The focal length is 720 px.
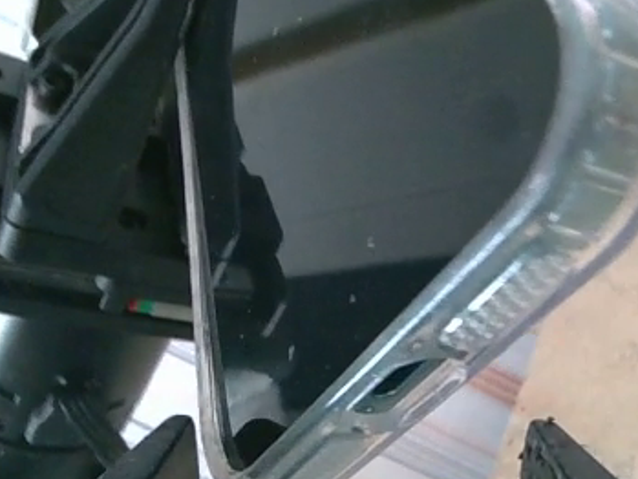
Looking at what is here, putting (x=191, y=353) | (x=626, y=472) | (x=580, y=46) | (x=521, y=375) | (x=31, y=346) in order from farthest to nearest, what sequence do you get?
(x=521, y=375) → (x=191, y=353) → (x=626, y=472) → (x=31, y=346) → (x=580, y=46)

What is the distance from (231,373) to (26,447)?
119mm

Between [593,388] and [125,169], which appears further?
[593,388]

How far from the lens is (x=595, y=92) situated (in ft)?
0.188

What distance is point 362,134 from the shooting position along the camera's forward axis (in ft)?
0.297

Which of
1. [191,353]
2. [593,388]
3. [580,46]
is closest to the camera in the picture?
[580,46]

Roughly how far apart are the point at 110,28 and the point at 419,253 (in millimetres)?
125

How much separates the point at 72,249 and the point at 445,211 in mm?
105

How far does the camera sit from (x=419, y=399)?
85mm

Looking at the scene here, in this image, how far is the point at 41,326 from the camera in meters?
0.178

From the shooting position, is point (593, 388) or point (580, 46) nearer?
point (580, 46)

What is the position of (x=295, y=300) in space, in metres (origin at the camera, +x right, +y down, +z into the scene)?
(-0.003, 0.008, 0.099)

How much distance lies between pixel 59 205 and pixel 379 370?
9.3 cm

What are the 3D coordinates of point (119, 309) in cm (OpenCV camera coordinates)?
(-4.6, 1.6, 16.9)

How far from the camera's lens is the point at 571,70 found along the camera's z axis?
59 mm

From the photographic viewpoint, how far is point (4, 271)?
6.29 inches

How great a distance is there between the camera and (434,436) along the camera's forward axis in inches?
30.26

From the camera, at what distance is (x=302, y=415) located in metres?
0.092

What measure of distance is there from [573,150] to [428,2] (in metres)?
0.031

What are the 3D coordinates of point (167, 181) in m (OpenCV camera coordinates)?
(-0.036, -0.014, 0.174)

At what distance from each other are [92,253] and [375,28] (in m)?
0.091

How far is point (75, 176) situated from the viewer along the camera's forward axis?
0.148 metres

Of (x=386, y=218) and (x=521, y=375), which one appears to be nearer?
(x=386, y=218)
